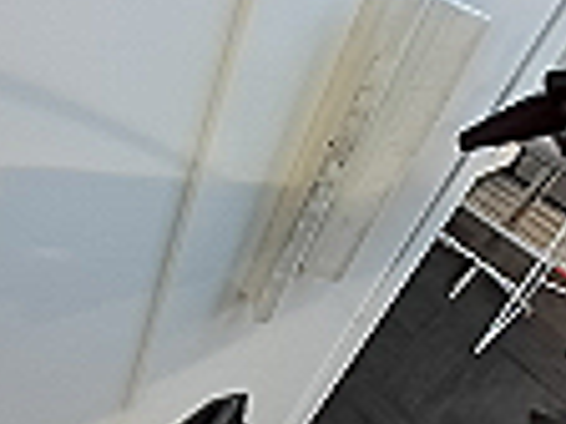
The z-distance from the camera to the spot at pixel <341, 290> is 51.8 cm.
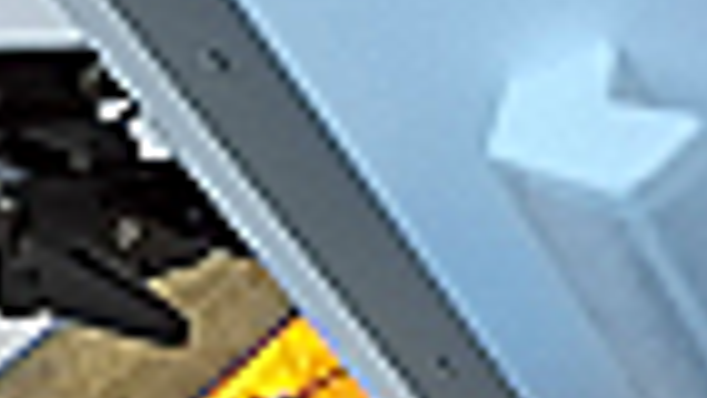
The z-distance from the camera to the spot at pixel <194, 383> is 249.5 cm.
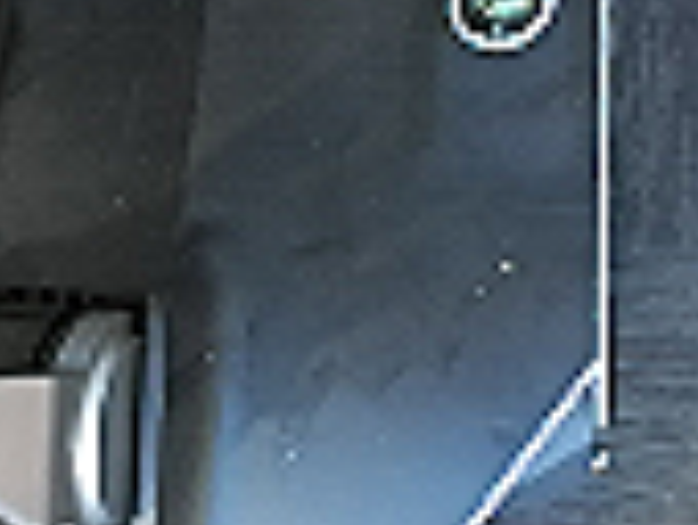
The z-distance from the camera to the rounded pale metal collar seen at <102, 414> is 35.0 cm.
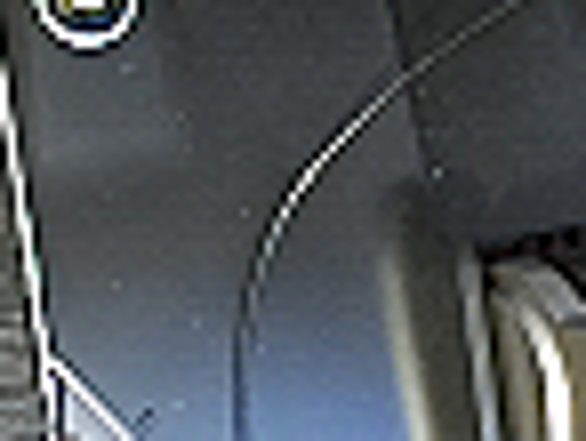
The z-distance from the camera to the spot at pixel <389, 212> is 42.6 cm.
